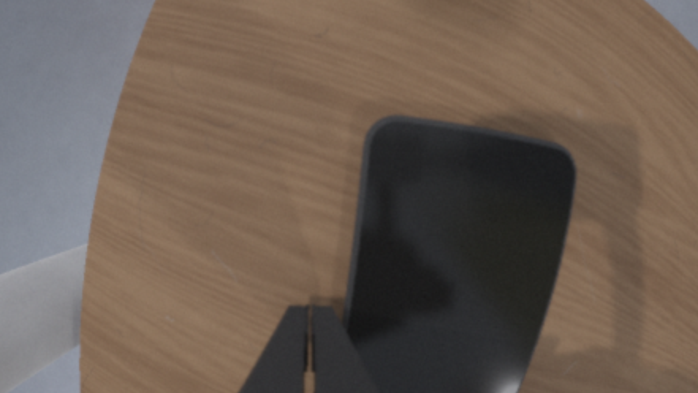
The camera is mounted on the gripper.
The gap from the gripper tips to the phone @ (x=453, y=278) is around 4.8cm.
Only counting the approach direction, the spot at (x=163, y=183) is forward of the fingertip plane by 2.5cm.
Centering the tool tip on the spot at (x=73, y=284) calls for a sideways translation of 20.8cm left.
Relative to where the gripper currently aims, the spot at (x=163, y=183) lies 5.4cm left and 4.1cm up.
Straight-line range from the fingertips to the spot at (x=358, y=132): 6.3cm.
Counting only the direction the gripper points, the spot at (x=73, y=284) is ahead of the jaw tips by 12.3cm.
